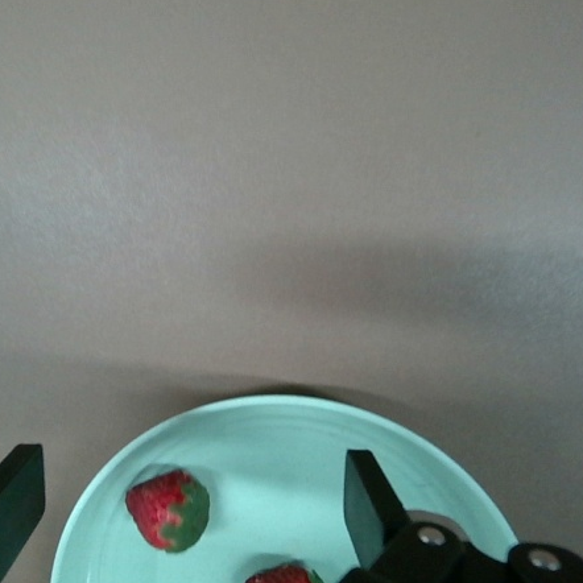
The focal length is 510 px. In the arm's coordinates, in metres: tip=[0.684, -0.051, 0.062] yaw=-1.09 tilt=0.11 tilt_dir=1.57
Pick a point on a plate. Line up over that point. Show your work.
Plate: at (264, 430)
Where the gripper would land: (215, 426)
Offset right in the picture ~ 0.021 m
Offset up in the picture ~ -0.004 m
Picture right, in the arm's axes = (cos(yaw), sin(yaw)) = (cos(-1.09), sin(-1.09)) = (0.462, -0.887)
Picture up, in the arm's axes = (-sin(yaw), cos(yaw)) = (0.887, 0.462)
Move = offset right * picture right + offset up * picture up = 0.021 * (0.462, -0.887) + (-0.004) * (0.887, 0.462) = (0.006, -0.020) m
Goal = tip + move = (0.684, -0.051) + (0.006, -0.020) = (0.690, -0.071) m
Length of the move = sqrt(0.006**2 + (-0.020)**2) = 0.021 m
Already lined up (within 0.02 m)? 0.021 >= 0.02, so no
